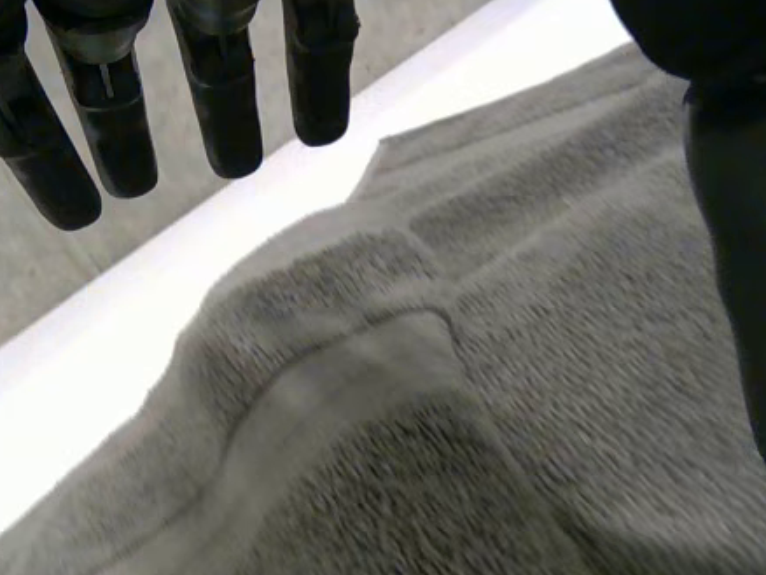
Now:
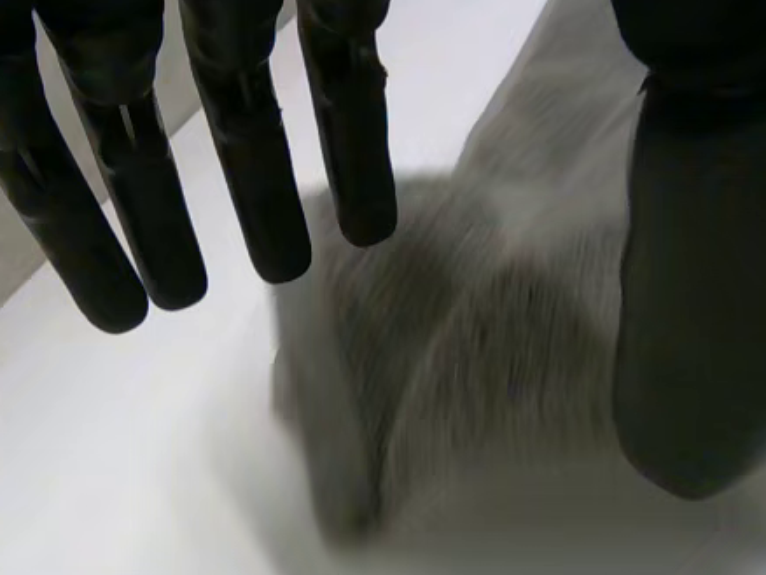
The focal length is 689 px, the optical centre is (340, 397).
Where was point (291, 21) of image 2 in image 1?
[68, 300]
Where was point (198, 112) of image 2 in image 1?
out of view
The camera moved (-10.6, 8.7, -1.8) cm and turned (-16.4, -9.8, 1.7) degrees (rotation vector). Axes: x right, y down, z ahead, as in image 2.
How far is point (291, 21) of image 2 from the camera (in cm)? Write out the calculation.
Same point in image 1: (68, 300)
Lens distortion: small
With the camera's turn undone = (68, 300) rotated by (16.4, 9.8, -1.7) degrees = (175, 102)
Shift in x = 175 - 291 = -116 px
Pixels from centre = 175 - 340 = -165 px
Depth = (focal length * move right - pixels from centre * move ahead) / shift = (689 * (-10.6) - (-165) * (-1.8)) / (-116) = (-7303.4 - 297) / (-116) = -7600.4 / (-116) = 65.5 cm
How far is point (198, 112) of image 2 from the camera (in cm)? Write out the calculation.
Same point in image 1: out of view, so can't triangulate
Depth by eye ≈ 64.3 cm
